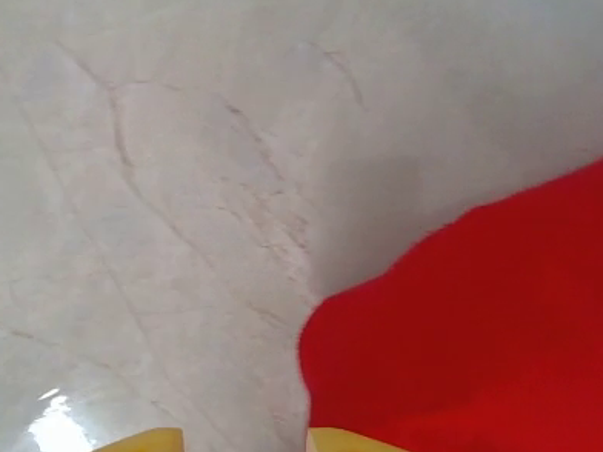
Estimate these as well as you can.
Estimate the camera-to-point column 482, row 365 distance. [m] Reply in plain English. Maybe 0.137 meters.
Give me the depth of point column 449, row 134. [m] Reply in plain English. It's 0.139 meters away.
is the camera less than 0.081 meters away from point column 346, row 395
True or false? false
